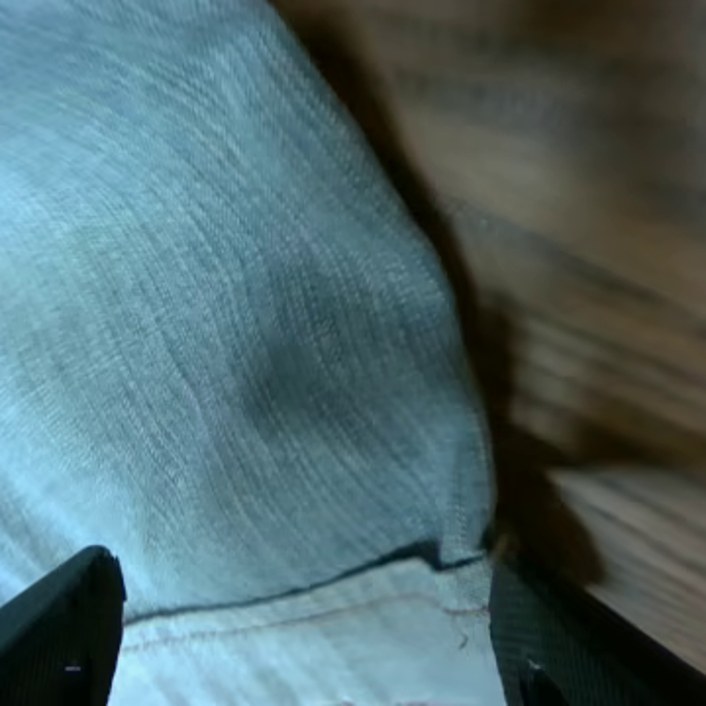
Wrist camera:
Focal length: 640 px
left or right of the jaws: the denim at (71, 326)
Reply in plain English. Answer: Left, judging by the image.
In the camera on the hand, the denim at (71, 326) is how much up or down from the gripper center line? No need to be exact. Reply in plain English. Answer: Go 17 millimetres up.
Ignoring left-right and up-down, how far ahead of the fingers along the gripper's axis is the denim at (71, 326)? No need to be exact. Reply in plain English. Answer: 58 millimetres or so.
